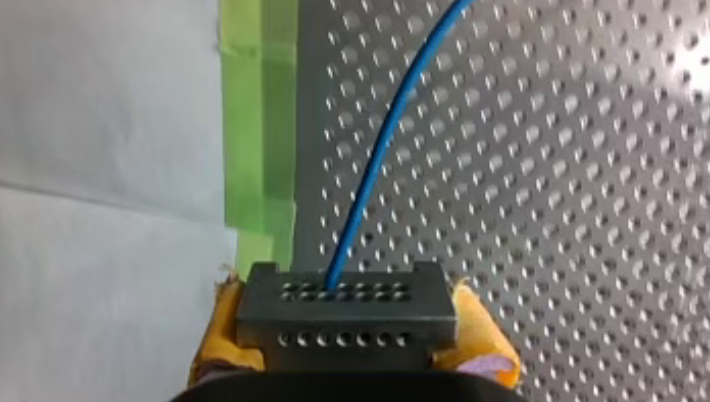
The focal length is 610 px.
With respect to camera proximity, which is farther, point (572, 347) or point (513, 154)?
point (572, 347)

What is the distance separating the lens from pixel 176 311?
46.6 centimetres

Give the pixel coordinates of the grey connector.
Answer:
(345,309)

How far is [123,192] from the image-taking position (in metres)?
0.44

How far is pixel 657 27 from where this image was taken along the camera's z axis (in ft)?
1.22

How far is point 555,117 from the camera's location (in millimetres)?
394

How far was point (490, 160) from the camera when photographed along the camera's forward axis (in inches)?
15.91

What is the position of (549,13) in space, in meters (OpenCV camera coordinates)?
(0.116, -0.112, 0.376)

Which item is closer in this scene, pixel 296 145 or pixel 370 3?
pixel 370 3

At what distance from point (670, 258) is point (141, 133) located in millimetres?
365

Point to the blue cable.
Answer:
(384, 143)

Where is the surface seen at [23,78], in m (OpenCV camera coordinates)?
(-0.234, -0.086, 0.432)

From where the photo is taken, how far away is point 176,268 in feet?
1.50

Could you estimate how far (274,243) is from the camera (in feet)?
1.44

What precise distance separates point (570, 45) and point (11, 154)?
39.8 cm

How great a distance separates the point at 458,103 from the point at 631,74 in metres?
0.10

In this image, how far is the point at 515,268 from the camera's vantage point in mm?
421

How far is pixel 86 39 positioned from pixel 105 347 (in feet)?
0.79

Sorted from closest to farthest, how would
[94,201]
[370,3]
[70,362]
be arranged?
[370,3] < [94,201] < [70,362]
